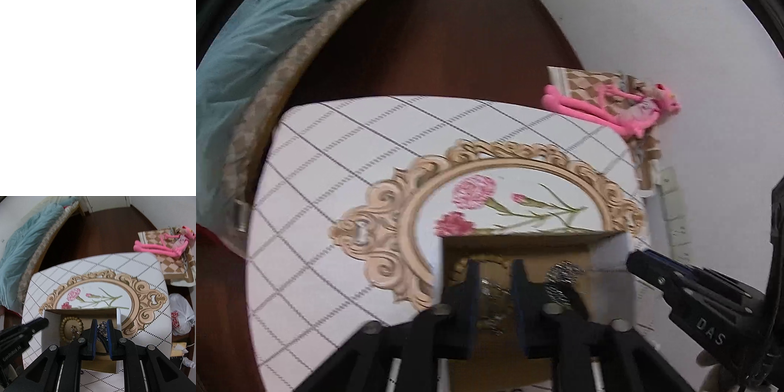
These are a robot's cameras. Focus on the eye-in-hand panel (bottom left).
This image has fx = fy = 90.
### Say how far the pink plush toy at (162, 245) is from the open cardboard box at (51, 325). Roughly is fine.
0.78m

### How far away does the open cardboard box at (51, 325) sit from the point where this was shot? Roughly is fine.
0.22m

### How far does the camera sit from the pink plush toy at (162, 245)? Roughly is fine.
0.48m

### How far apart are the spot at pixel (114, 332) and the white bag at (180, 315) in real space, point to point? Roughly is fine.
0.54m

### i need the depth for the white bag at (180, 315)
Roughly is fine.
0.36m

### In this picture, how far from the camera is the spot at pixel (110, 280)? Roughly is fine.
0.26m

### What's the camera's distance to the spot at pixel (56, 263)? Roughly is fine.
1.10m

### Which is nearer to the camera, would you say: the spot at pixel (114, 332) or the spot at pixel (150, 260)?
The spot at pixel (114, 332)

